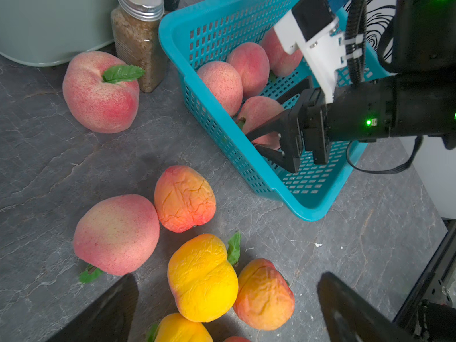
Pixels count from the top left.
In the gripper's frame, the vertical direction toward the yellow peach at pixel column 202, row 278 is down.
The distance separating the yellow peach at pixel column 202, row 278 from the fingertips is 4 inches.
